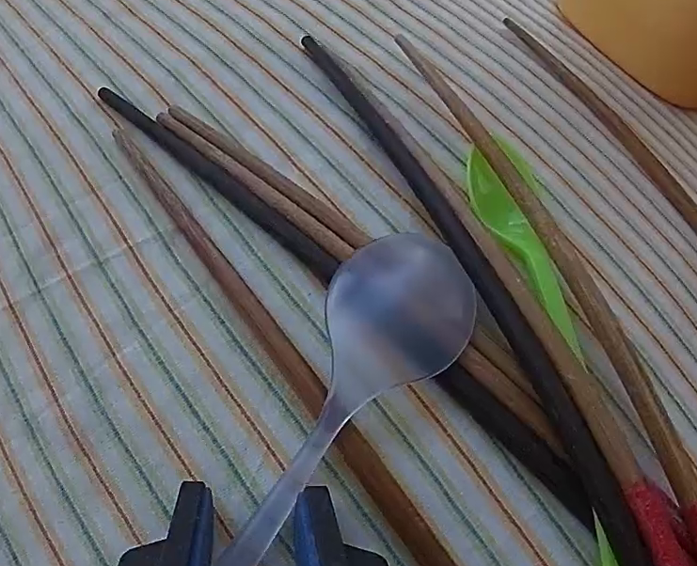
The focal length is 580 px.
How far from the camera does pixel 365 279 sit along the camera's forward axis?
0.485 feet

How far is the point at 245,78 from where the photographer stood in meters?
0.190

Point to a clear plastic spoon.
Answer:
(400, 311)

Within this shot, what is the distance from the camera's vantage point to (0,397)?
0.122 metres

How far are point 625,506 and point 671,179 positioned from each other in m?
0.131

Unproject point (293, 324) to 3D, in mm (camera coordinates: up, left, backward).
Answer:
(-10, 14, -143)

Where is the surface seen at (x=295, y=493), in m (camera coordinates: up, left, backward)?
(-0.046, 0.011, -0.121)

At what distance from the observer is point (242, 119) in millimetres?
180

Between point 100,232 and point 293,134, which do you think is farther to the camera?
point 293,134

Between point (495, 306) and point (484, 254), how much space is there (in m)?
0.015

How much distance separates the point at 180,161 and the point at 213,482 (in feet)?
0.314

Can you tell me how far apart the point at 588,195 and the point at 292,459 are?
13.1 centimetres

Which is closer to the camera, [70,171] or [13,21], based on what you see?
[70,171]

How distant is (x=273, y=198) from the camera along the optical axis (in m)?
0.158

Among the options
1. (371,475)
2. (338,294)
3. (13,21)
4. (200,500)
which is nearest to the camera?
(200,500)

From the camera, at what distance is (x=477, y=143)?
0.178m

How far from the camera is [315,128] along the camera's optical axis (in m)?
0.181

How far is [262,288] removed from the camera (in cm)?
14.8
